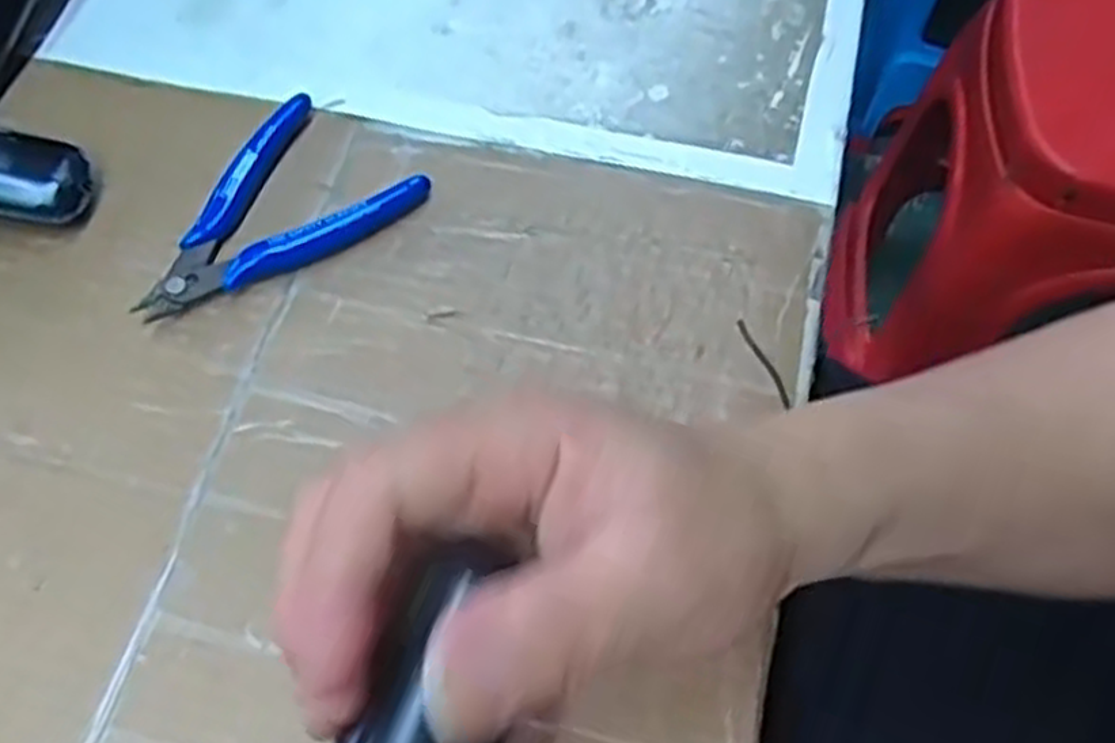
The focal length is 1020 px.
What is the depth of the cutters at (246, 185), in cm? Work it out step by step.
Edges: (301, 95), (148, 322)
True span ≈ 11.1 cm
Span in the image = √((301 - 148)² + (322 - 95)²) = 274 px
Depth = focal length · true span / span in the image = 1020 · 11.1 / 274 = 41.3 cm
